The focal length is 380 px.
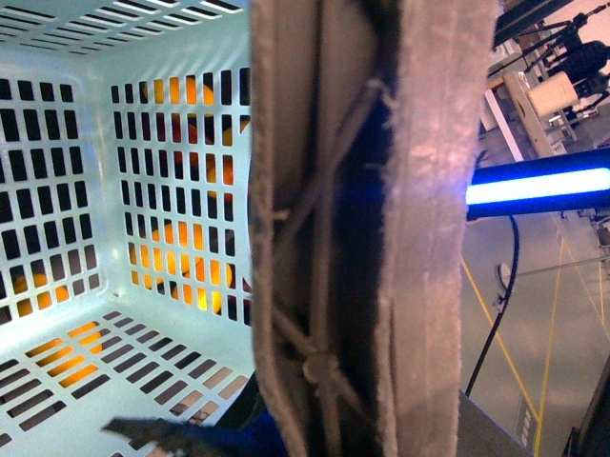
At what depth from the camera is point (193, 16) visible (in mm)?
226

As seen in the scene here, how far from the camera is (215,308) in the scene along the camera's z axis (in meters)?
0.309

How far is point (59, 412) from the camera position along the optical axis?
241 millimetres

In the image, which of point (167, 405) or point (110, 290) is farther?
point (110, 290)

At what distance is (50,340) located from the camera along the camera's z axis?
0.296 meters

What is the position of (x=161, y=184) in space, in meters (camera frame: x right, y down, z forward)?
(-0.112, -0.039, 0.296)

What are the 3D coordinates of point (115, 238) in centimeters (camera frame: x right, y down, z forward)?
(-16.7, 0.4, 33.4)

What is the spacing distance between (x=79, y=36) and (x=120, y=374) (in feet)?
0.760

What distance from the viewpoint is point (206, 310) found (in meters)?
0.308

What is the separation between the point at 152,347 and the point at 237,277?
91mm

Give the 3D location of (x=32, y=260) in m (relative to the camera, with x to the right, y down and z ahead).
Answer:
(-0.207, 0.020, 0.287)

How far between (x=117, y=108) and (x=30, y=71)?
0.059 metres

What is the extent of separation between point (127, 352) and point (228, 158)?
16.8cm

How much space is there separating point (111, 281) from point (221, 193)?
0.151m

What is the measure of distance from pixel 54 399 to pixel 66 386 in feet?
0.039

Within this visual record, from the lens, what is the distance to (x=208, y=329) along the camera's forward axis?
30.6cm

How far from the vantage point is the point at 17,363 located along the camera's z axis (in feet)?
0.923

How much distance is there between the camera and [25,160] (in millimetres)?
273

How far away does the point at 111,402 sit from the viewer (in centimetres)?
24.9
